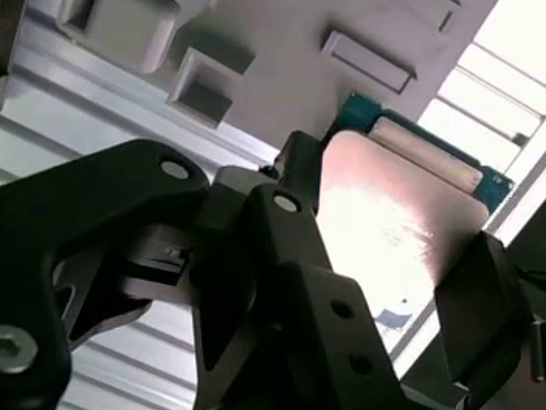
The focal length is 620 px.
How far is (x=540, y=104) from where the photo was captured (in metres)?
0.379

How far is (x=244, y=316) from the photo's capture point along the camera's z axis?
3.96 inches

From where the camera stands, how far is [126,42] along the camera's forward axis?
0.820 ft

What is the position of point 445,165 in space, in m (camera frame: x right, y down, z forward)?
(0.039, -0.009, 0.138)

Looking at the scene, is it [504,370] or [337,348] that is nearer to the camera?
[337,348]

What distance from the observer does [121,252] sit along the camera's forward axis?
105 millimetres

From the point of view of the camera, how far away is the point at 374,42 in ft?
1.215

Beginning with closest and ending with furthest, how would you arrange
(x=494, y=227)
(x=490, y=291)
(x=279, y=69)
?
(x=490, y=291)
(x=279, y=69)
(x=494, y=227)

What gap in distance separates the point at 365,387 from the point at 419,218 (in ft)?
0.253

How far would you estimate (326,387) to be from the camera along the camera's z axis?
0.233 ft

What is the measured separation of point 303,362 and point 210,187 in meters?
0.046

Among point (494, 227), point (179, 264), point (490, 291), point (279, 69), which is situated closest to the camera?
point (179, 264)

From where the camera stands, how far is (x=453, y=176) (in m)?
0.138

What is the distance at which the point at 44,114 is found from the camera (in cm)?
43.3

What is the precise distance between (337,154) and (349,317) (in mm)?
60

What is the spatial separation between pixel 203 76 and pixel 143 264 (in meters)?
0.303

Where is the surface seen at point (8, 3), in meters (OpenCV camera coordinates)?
(-0.151, -0.115, 0.383)

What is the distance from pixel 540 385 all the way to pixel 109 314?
7.2 cm

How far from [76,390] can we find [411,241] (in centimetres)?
47.8

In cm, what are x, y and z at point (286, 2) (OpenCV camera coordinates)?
(0.9, -11.8, 36.9)

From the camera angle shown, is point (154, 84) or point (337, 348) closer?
point (337, 348)

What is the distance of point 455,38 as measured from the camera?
36.2 centimetres

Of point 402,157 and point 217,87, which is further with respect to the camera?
point 217,87
